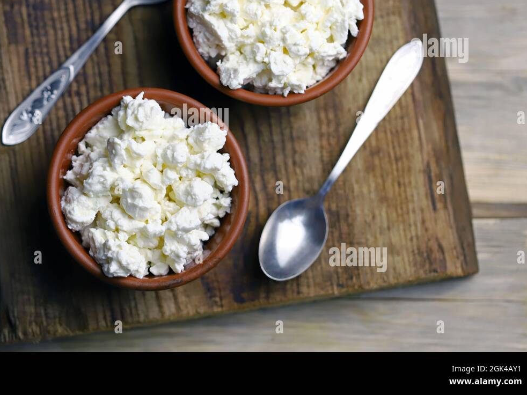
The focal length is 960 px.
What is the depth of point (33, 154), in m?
0.49
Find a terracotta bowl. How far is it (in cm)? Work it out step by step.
Pixel: (65, 165)
Endpoints: (57, 142), (235, 240)
Span in the image = sqrt((235 - 57)^2 + (240 - 142)^2) = 203 px
Actual span ≈ 9.4 cm
Distance = focal length * actual span / span in the image = 960 * 9.4 / 203 = 44.5 cm
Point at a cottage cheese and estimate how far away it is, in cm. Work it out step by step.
Pixel: (148, 189)
Endpoints: (106, 274), (181, 119)
Span in the image = sqrt((181 - 106)^2 + (274 - 119)^2) = 172 px
Actual span ≈ 7.8 cm
Distance = focal length * actual span / span in the image = 960 * 7.8 / 172 = 43.5 cm
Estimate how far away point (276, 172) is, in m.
0.50
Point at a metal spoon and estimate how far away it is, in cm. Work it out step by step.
Pixel: (308, 213)
Endpoints: (268, 276), (418, 41)
Span in the image = sqrt((418 - 268)^2 + (276 - 41)^2) = 279 px
Actual span ≈ 14.4 cm
Distance = focal length * actual span / span in the image = 960 * 14.4 / 279 = 49.5 cm
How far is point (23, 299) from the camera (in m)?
0.49
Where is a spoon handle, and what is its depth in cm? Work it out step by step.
Pixel: (380, 103)
Endpoints: (319, 198), (419, 40)
Span in the image = sqrt((419 - 319)^2 + (198 - 40)^2) = 187 px
Actual span ≈ 9.7 cm
Distance = focal length * actual span / span in the image = 960 * 9.7 / 187 = 49.8 cm
